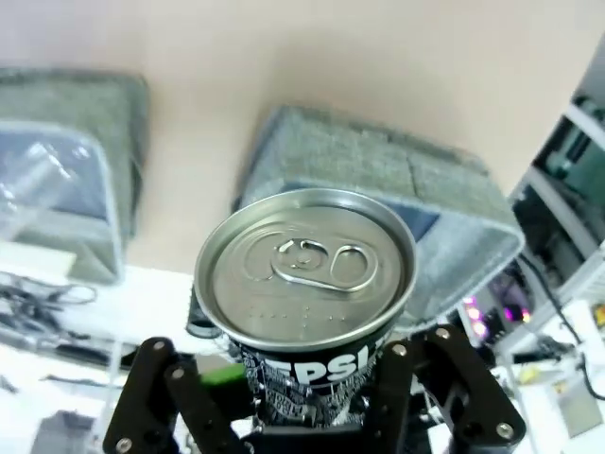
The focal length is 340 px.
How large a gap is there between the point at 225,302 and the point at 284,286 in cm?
1.8

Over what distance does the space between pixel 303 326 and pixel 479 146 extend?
1.078 feet

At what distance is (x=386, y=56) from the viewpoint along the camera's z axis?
26.5cm

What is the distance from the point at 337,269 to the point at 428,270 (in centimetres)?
38.8

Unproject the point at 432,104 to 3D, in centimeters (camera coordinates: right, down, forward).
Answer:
(12.0, -12.4, 29.9)

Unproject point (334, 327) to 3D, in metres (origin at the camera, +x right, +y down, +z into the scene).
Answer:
(0.007, 0.025, 0.089)

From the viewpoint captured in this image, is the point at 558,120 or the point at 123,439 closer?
the point at 123,439

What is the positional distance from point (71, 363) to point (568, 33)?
4.058 feet

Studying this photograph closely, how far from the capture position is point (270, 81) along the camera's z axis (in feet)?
0.91

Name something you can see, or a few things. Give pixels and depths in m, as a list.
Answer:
- dark blue can (310,303): 0.095 m

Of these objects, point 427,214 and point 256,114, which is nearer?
point 256,114

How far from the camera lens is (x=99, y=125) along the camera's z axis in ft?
0.66

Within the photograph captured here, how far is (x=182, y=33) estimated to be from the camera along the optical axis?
237 mm

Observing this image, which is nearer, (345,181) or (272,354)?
(272,354)

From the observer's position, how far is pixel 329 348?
8.7 centimetres

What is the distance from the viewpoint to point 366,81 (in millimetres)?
282

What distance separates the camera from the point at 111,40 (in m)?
0.23

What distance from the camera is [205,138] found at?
1.018 ft
